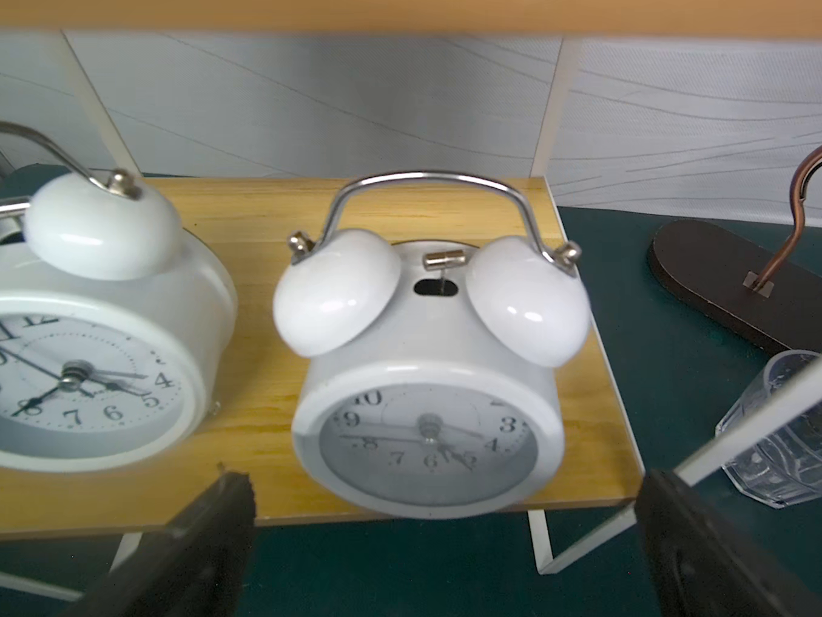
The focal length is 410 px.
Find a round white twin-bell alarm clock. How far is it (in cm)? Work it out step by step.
Position in the image: (433, 330)
Edge pixels: (274, 312), (552, 370)
Size in pixels = √((552 - 274)² + (370 - 312)²) = 284 px
Actual size ≈ 7.3 cm
Distance = focal length × actual size / size in pixels = 410 × 7.3 / 284 = 10.5 cm
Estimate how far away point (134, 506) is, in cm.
15.4
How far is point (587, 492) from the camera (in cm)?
16.4
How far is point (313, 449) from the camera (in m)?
0.12
